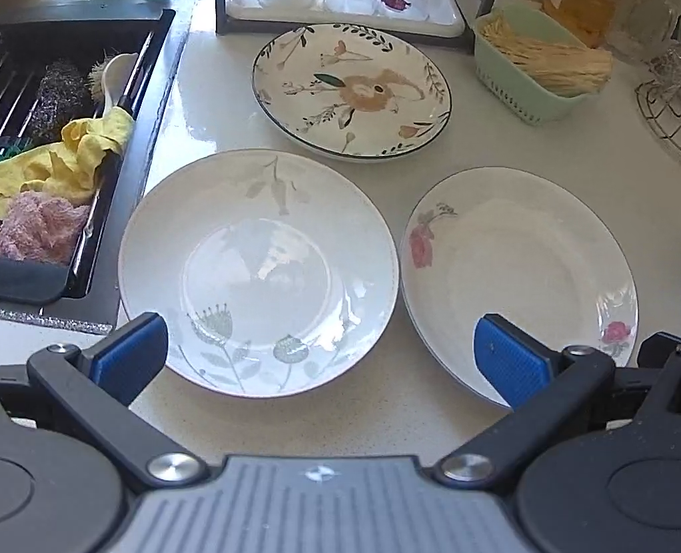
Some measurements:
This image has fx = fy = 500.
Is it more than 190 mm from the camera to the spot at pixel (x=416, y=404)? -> yes
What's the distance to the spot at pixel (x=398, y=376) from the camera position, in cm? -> 33.1 cm
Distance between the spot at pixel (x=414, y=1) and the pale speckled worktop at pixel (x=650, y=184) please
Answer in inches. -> 13.2 in
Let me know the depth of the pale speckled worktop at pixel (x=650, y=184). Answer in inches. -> 18.3 in
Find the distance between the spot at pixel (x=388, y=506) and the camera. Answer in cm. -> 5.7 cm
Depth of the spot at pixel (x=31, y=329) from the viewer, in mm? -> 299 mm
